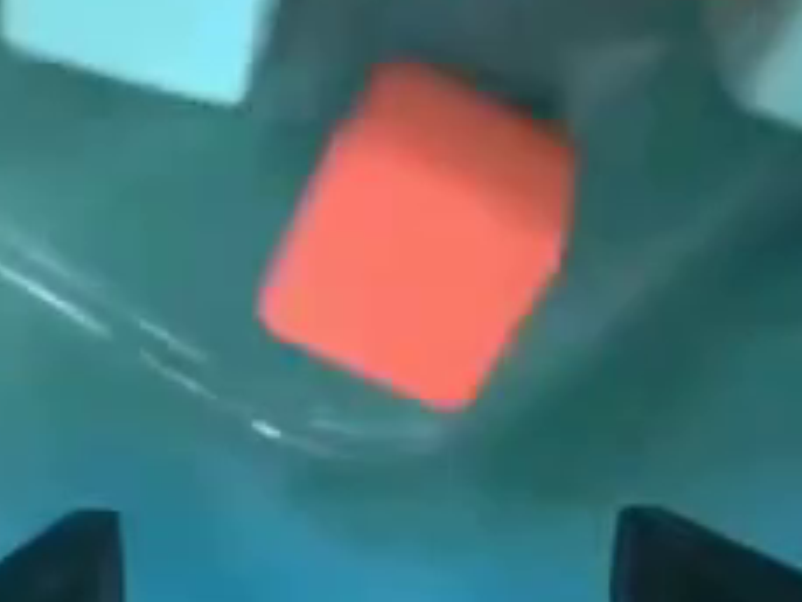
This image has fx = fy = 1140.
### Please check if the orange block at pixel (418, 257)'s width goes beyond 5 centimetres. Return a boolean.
False

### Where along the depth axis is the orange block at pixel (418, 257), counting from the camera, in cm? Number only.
14.4

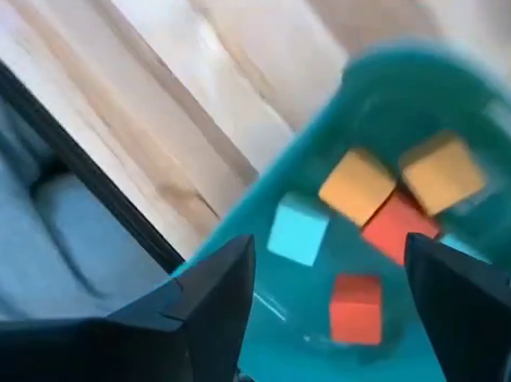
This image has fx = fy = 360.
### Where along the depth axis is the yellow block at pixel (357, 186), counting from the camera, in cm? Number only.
17.4

